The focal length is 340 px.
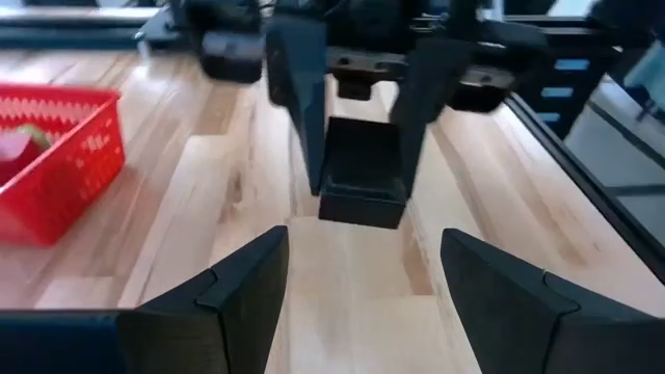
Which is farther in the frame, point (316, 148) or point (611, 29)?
point (611, 29)

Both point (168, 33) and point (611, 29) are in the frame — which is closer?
point (168, 33)

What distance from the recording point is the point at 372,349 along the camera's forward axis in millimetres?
168

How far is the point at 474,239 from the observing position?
0.096m

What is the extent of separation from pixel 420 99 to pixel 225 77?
12.1 cm

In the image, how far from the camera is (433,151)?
29.1 cm

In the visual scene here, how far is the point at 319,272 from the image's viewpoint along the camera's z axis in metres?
0.201

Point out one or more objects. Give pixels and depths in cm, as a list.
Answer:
- block [363,170]: 14.2 cm

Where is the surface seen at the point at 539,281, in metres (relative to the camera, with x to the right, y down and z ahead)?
(0.043, 0.019, 0.070)

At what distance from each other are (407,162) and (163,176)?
200 millimetres

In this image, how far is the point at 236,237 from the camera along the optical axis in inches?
8.64

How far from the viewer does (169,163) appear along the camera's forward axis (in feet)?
0.896

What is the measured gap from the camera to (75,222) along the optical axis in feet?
0.738

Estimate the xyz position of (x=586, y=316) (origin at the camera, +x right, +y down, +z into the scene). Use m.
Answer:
(0.043, 0.021, 0.056)

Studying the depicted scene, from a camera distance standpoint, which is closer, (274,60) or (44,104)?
(274,60)

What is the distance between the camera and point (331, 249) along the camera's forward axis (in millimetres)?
214

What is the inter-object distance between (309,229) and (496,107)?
0.464 ft

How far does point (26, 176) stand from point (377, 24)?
0.204 m
